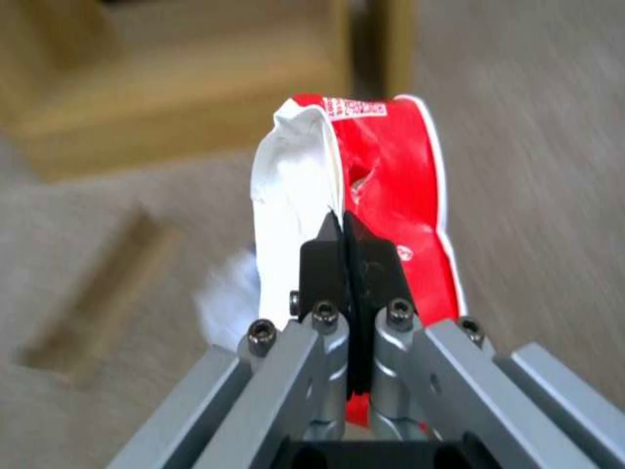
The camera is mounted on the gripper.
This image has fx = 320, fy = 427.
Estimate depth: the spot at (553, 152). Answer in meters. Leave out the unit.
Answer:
0.492
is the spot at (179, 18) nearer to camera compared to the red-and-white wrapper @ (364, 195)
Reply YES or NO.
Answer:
NO
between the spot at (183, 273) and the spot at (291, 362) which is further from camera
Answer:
spot at (183, 273)
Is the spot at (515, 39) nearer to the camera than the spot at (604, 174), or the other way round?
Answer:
spot at (604, 174)
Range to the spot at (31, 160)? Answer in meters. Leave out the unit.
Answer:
0.574
